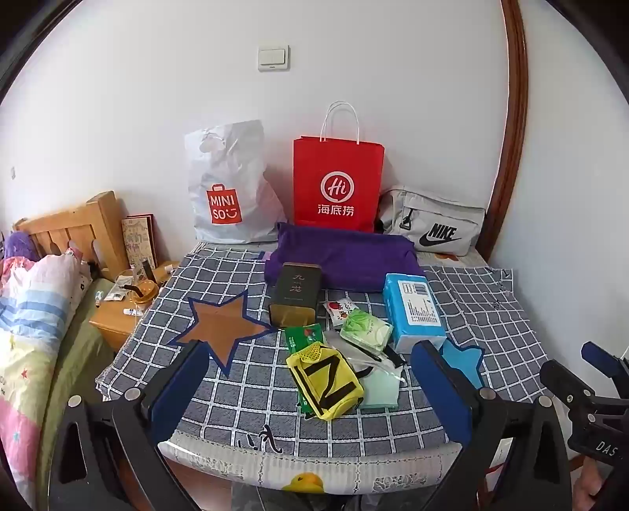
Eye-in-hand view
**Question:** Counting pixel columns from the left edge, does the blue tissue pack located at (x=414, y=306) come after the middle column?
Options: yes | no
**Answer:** yes

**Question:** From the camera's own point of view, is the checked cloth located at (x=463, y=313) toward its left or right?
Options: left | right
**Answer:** right

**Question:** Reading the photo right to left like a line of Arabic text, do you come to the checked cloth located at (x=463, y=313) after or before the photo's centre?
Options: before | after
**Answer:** before

